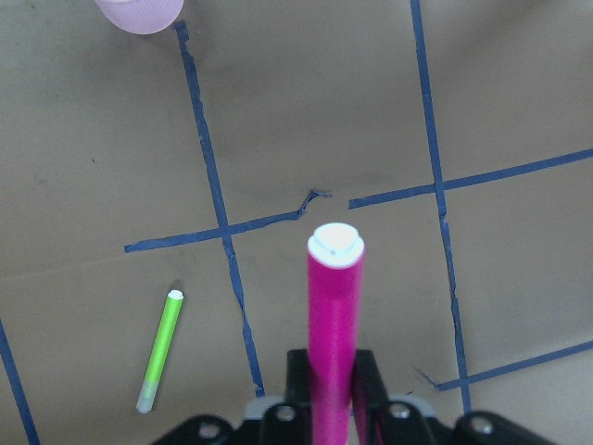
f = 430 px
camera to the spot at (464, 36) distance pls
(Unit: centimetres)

45.5 cm

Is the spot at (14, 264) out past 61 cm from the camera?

No

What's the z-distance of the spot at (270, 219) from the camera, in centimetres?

45.1 cm

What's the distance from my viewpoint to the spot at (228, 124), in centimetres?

43.1 cm

